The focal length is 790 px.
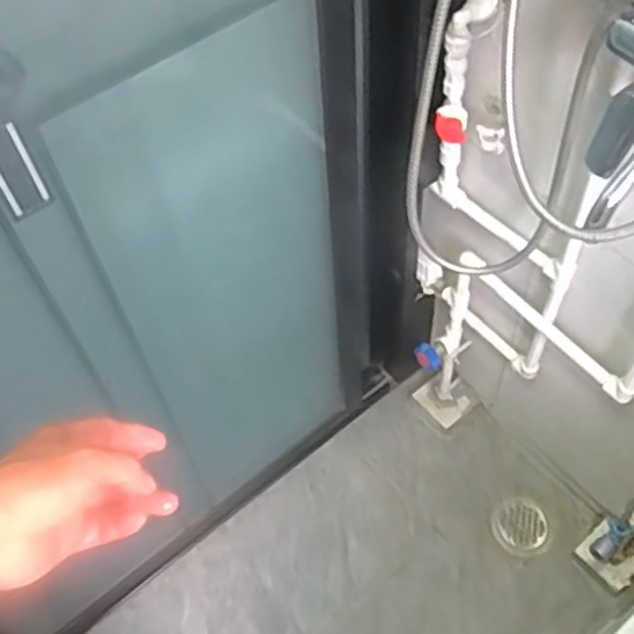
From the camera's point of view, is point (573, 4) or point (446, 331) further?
point (446, 331)

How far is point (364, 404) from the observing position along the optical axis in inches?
63.52

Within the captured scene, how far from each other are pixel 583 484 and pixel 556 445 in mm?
89

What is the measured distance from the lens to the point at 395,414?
159.0 centimetres

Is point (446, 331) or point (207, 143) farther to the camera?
point (446, 331)

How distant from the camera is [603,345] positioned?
45.47 inches

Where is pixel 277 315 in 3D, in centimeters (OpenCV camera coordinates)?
(-6.1, 0.0, 130.3)

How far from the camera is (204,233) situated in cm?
108.9

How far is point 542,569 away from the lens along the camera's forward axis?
1.413m

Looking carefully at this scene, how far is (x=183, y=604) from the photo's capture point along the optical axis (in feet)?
4.739

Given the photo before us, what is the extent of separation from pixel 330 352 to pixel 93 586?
0.562m

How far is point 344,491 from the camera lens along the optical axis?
148.6 centimetres

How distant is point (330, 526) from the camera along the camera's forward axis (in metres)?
1.449

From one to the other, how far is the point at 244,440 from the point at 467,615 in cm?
51.7

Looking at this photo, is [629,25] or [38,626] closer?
[629,25]

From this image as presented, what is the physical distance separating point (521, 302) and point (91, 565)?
32.13 inches

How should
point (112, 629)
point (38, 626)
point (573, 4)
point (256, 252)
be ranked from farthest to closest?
point (112, 629) → point (38, 626) → point (256, 252) → point (573, 4)

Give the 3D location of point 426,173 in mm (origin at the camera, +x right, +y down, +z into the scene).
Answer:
(162, -207, 1143)

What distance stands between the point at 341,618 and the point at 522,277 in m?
0.683

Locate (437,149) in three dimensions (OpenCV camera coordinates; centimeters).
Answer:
(17.4, -23.7, 111.8)

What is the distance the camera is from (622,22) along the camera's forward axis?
0.743 meters

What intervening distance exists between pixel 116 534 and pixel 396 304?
38.13 inches

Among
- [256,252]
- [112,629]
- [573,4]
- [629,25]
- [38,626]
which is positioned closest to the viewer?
[629,25]
